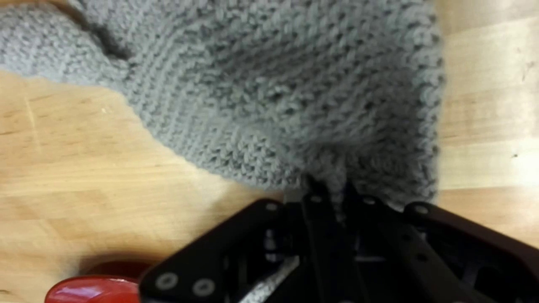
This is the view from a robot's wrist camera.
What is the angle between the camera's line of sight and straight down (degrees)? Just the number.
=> 36
